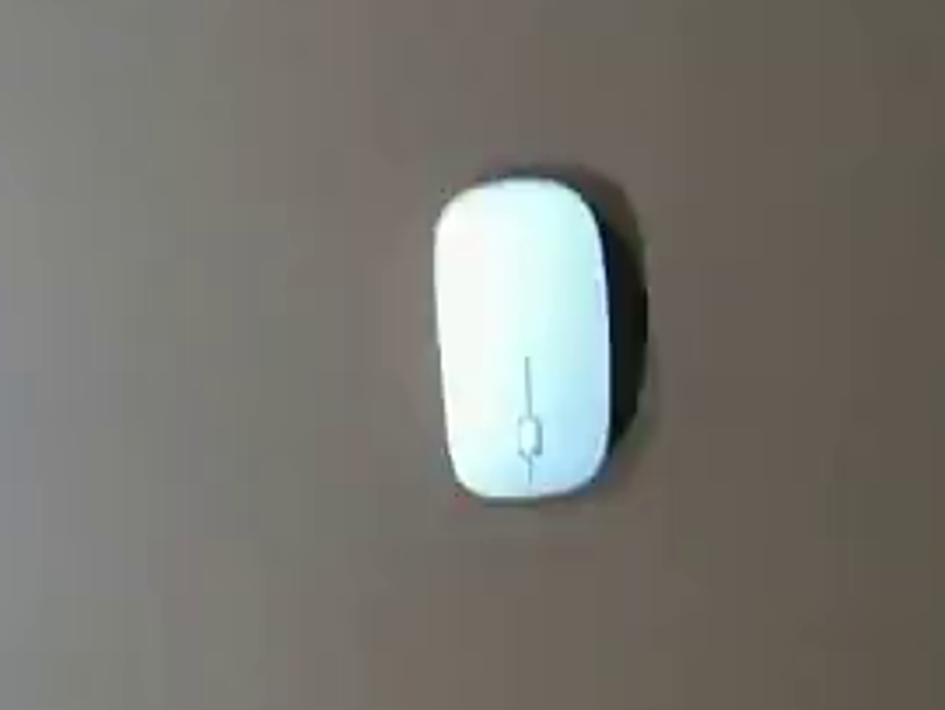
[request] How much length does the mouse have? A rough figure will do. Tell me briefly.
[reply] Based on the photo, the length of the mouse is estimated at 11 centimetres.
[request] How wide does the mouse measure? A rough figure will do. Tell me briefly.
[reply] To fit around the mouse, the fingers should spread 6 centimetres.
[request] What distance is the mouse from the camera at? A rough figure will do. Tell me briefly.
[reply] The mouse is at a depth of 46 centimetres.
